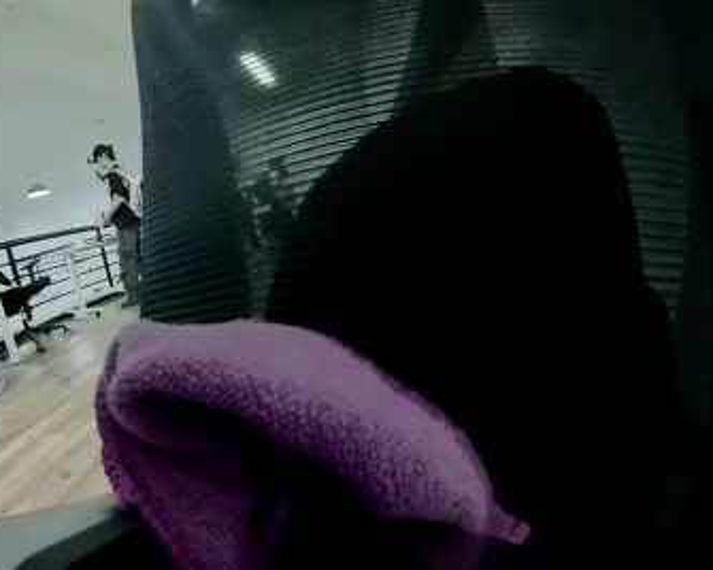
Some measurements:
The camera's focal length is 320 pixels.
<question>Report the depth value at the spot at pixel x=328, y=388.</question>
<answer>The camera is 3.0 in from the spot at pixel x=328, y=388.</answer>
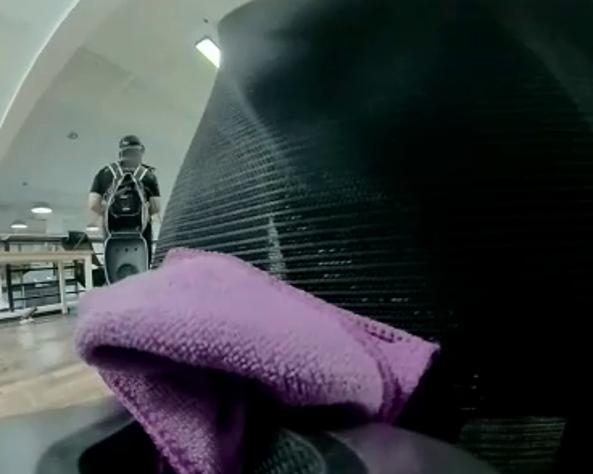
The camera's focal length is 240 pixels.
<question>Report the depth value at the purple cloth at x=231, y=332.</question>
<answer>The camera is 2.8 in from the purple cloth at x=231, y=332.</answer>
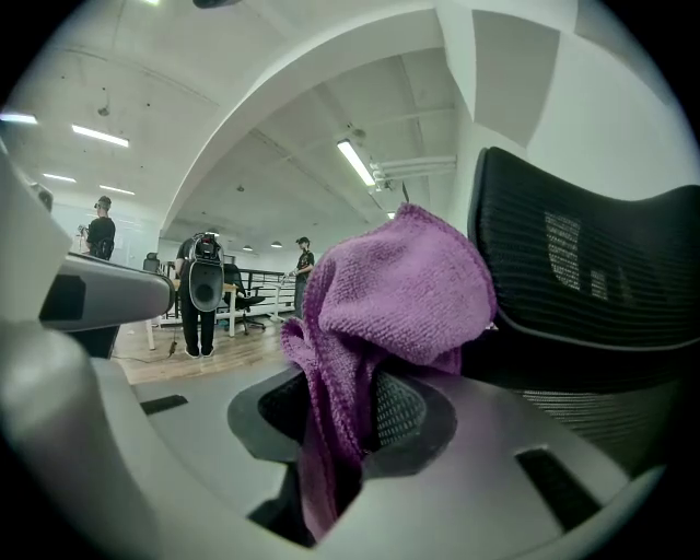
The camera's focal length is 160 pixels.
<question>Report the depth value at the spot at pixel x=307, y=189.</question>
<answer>The camera is 148.2 in from the spot at pixel x=307, y=189.</answer>
